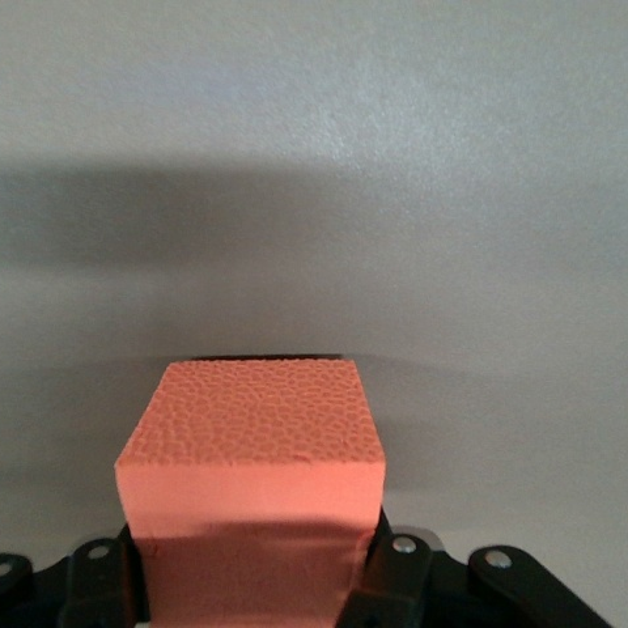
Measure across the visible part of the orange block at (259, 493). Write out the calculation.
Actual size ≈ 6.2 cm
Endpoints: (119, 493), (381, 493)
Size in the image = 381 - 119 = 262 px
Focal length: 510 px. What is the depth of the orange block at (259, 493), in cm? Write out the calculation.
Depth = focal length · actual size / size in the image = 510 · 6.2 / 262 = 12.1 cm
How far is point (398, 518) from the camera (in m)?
0.19
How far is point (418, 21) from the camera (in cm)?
13.9
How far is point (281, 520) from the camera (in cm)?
12.8
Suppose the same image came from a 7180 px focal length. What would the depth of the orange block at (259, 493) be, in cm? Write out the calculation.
Depth = focal length · actual size / size in the image = 7180 · 6.2 / 262 = 169.9 cm
